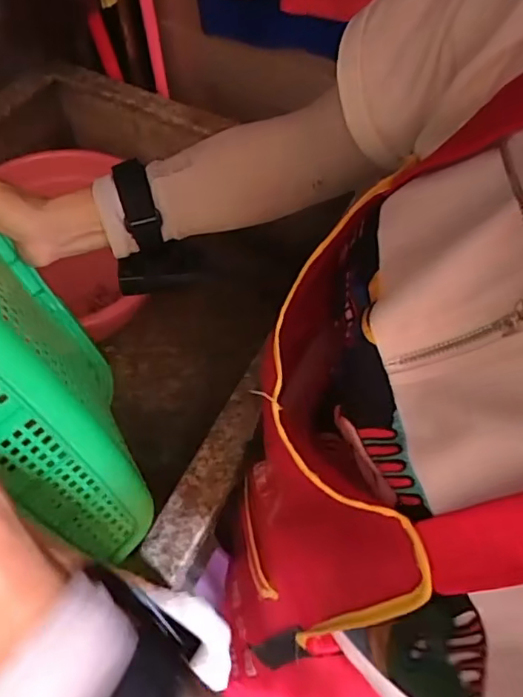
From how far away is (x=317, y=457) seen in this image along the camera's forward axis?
1.002ft

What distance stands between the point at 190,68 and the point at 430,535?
0.803m

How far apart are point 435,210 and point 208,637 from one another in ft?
1.650

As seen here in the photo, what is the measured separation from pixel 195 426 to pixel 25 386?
0.512 meters

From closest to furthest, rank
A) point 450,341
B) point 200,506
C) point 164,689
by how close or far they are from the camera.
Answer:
point 164,689 → point 450,341 → point 200,506

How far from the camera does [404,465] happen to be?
0.761ft

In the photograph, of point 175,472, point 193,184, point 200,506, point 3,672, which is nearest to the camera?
point 3,672

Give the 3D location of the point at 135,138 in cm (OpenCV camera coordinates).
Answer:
(-21.6, -35.8, 87.7)

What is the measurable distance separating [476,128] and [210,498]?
39.2 cm

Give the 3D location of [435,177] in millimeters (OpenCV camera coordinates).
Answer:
(74, -75, 239)

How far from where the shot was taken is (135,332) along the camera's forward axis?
2.753 ft

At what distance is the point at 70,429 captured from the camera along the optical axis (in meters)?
0.325

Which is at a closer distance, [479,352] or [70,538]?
[479,352]

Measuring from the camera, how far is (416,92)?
0.277m

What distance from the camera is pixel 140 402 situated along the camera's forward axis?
2.610 feet

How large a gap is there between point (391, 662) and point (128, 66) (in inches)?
35.80

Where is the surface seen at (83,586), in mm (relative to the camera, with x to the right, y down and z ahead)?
(-66, 85, 202)

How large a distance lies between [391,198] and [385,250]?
0.093 feet

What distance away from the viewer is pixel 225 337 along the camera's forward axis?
84.5cm

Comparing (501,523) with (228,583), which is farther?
(228,583)

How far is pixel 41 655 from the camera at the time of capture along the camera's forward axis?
180 millimetres

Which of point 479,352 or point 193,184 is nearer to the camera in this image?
point 479,352

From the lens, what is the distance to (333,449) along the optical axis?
30.3cm
